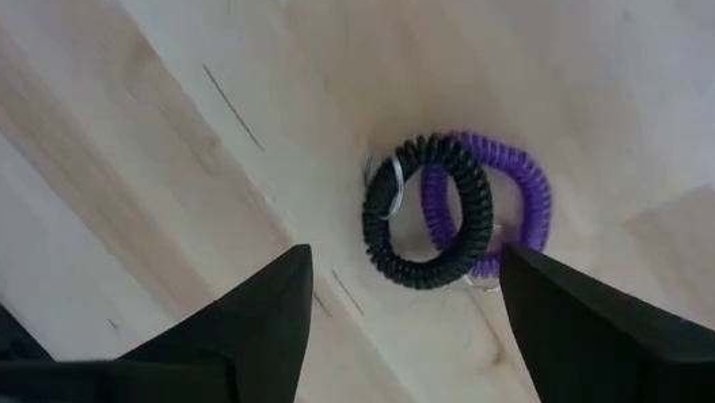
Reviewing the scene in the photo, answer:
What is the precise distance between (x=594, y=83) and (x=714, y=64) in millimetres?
34

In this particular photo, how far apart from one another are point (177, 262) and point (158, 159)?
43 millimetres

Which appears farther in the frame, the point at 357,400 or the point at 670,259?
the point at 357,400

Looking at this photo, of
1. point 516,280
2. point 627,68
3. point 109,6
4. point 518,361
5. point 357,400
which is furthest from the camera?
point 357,400

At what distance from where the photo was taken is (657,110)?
0.134 meters

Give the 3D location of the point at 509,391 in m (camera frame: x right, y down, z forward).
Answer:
(0.062, 0.077, 0.178)

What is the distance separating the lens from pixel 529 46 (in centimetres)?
13.4

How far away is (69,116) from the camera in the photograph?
0.169 meters

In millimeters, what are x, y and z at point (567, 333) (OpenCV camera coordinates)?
(37, 23, 76)

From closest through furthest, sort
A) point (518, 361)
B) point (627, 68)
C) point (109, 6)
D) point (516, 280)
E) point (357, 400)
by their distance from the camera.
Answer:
point (516, 280) < point (627, 68) < point (109, 6) < point (518, 361) < point (357, 400)

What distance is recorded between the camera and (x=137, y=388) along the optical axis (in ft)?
0.132

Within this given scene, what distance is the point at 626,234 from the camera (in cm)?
14.8

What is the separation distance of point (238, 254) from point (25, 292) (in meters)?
0.108

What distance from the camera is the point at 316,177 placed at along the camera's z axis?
16.1cm

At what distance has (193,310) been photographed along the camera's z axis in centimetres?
19.1

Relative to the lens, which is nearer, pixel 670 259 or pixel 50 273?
pixel 670 259

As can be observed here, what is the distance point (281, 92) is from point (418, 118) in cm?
4.8

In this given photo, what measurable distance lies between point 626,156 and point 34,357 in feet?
0.874

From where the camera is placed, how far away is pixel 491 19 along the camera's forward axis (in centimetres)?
13.3

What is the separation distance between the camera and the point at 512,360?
0.173 m

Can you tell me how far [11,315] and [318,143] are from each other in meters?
0.172

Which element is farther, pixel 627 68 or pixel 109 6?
pixel 109 6

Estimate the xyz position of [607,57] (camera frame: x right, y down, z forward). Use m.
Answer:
(0.077, -0.044, 0.131)
